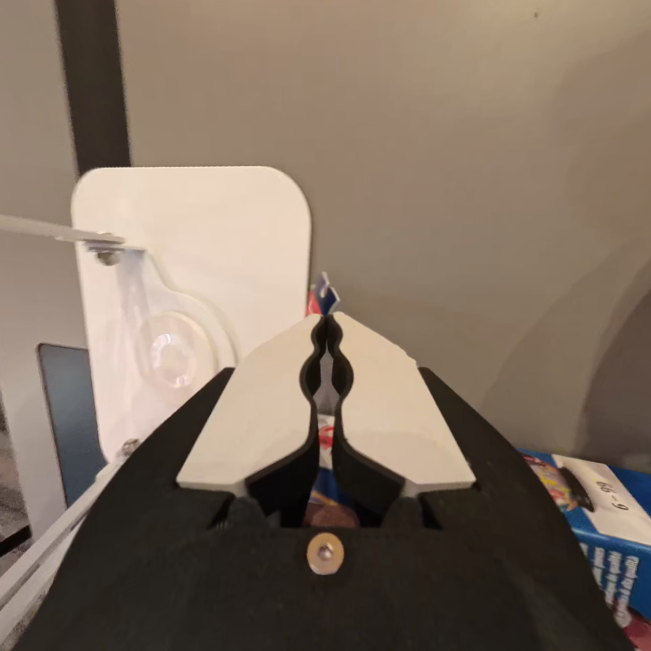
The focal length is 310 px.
| measured depth of pixel (327,522) | 12.4 cm |
| depth difference (pixel (2,240) farther than pixel (458,326)) | 9.4 cm |
| pixel (336,272) camera range | 16.4 cm |
| pixel (336,272) ↔ pixel (153,66) distance | 15.2 cm |
| d(pixel (327,522), pixel (2,240)) | 31.3 cm |
